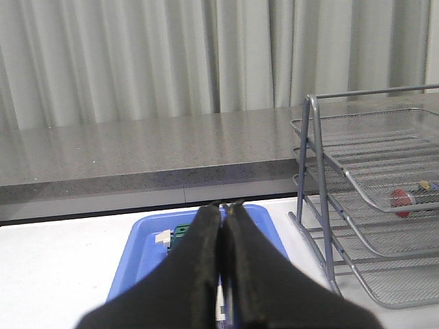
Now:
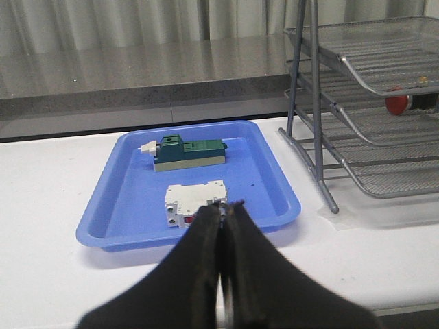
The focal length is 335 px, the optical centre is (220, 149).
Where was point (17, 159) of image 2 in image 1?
[36, 244]
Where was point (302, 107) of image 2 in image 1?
[310, 190]
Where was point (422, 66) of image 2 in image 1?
[423, 169]
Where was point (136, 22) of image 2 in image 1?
[152, 98]
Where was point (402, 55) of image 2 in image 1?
[403, 153]
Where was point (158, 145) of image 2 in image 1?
[171, 235]
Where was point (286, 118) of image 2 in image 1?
[295, 202]
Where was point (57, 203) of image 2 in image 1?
[73, 298]
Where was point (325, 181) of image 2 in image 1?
[336, 279]
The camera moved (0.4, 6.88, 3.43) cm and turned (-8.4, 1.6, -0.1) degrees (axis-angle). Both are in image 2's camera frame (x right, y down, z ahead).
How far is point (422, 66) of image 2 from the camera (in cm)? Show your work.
In image 1: (423, 169)
Lens distortion: small
Without the rotation = (423, 169) rotated by (8.4, -1.6, 0.1) degrees = (411, 120)
Parallax in y = 120 - 66 = 54 px
Pixels from centre = 120 - 149 = -29 px
Depth = (focal length * move down - pixels from centre * move ahead) / parallax = (335 * 6.88 - (-29) * 3.43) / 54 = (2304.8 - (-99.47)) / 54 = 2404.27 / 54 = 44.5 cm
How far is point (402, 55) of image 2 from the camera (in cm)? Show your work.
In image 1: (403, 153)
Lens distortion: small
Without the rotation = (403, 153) rotated by (8.4, -1.6, 0.1) degrees = (393, 104)
Parallax in y = 104 - 55 = 49 px
Pixels from centre = 104 - 149 = -45 px
Depth = (focal length * move down - pixels from centre * move ahead) / parallax = (335 * 6.88 - (-45) * 3.43) / 49 = (2304.8 - (-154.35)) / 49 = 2459.15 / 49 = 50.2 cm
